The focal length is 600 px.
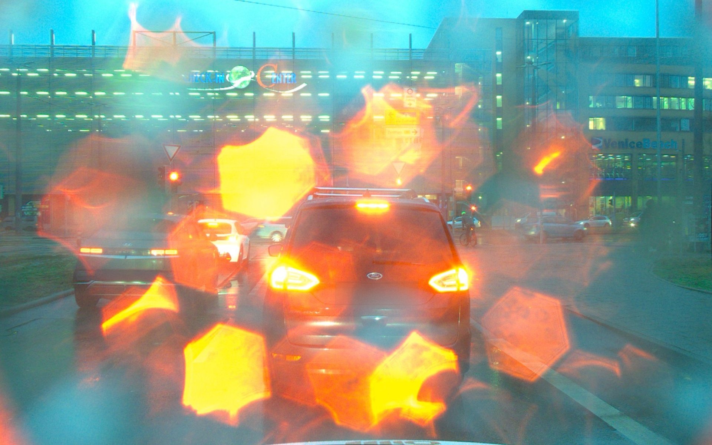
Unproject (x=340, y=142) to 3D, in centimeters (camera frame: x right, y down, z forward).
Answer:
(-99, -327, 2713)

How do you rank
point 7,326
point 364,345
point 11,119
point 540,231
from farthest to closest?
point 11,119 → point 540,231 → point 7,326 → point 364,345

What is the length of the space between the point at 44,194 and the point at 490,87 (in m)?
71.5

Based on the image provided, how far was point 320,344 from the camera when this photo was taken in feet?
15.4

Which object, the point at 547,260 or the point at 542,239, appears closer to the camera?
the point at 547,260

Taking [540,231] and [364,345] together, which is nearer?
[364,345]

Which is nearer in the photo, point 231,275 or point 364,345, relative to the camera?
point 364,345

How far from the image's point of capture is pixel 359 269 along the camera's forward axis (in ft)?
15.4

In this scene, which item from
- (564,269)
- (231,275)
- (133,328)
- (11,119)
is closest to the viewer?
(133,328)

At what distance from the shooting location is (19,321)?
8758 mm

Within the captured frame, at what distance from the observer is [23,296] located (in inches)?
425

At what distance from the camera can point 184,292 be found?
32.4 ft

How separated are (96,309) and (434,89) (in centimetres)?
1681

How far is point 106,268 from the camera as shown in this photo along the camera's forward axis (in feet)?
31.4

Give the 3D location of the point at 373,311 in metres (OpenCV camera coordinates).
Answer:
(0.09, 0.69, 4.66)

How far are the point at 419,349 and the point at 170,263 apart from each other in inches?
247

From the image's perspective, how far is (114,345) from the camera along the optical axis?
9473mm

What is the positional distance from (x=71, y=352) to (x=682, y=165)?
16.3m

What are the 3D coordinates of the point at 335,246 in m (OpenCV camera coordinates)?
(-0.21, 0.21, 4.71)

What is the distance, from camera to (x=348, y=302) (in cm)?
466

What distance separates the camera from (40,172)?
261 ft

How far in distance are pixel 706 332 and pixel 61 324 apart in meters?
9.09

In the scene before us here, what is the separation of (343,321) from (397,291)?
0.48 m
